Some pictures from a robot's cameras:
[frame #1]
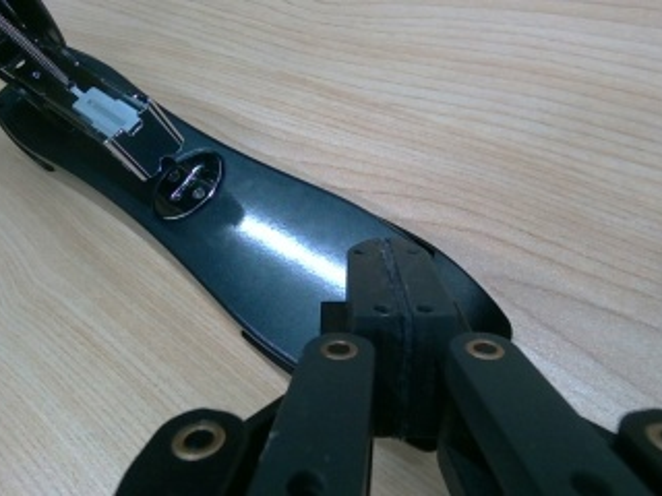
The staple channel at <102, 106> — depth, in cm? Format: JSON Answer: {"answer_cm": 13.8}
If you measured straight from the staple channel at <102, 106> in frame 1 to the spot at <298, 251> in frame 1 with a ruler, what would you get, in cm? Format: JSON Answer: {"answer_cm": 7.5}
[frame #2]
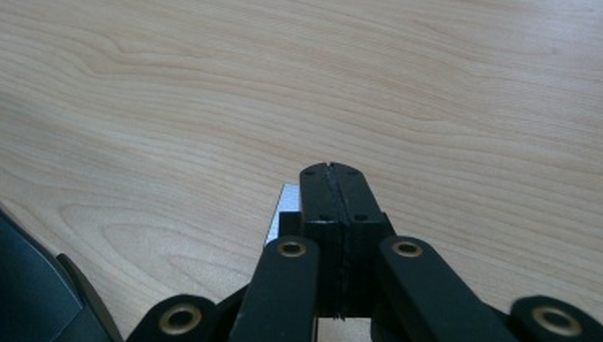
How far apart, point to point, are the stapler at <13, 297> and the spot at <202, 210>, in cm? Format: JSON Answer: {"answer_cm": 8.2}
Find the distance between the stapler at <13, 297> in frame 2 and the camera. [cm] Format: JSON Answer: {"answer_cm": 14.1}
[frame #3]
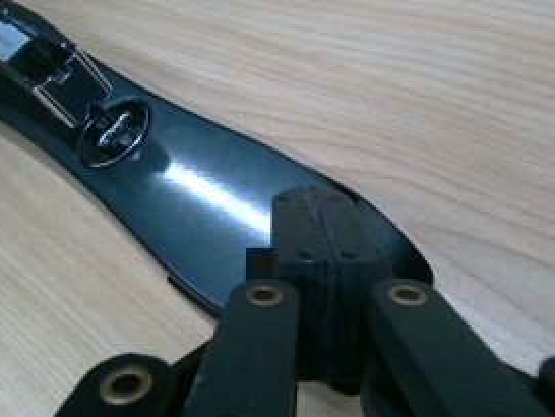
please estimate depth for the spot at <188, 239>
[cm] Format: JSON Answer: {"answer_cm": 12.8}
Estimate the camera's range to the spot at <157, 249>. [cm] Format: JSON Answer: {"answer_cm": 13.0}
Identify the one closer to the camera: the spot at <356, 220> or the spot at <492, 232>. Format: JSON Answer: {"answer": "spot at <356, 220>"}
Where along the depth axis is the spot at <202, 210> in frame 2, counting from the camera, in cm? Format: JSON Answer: {"answer_cm": 17.6}
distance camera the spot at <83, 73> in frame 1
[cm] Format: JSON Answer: {"answer_cm": 14.8}
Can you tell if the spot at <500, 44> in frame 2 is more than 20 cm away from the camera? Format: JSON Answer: {"answer": true}
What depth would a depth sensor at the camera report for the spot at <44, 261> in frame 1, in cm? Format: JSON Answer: {"answer_cm": 17.7}
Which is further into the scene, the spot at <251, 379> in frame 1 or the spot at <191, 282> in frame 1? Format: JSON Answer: {"answer": "spot at <191, 282> in frame 1"}
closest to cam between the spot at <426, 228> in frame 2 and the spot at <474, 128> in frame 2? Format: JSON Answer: {"answer": "spot at <426, 228> in frame 2"}
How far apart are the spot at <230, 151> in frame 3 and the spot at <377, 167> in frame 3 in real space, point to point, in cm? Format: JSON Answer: {"answer_cm": 4.6}
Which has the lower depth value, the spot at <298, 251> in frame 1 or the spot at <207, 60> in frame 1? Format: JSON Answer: {"answer": "spot at <298, 251> in frame 1"}
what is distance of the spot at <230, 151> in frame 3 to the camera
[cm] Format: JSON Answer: {"answer_cm": 13.7}
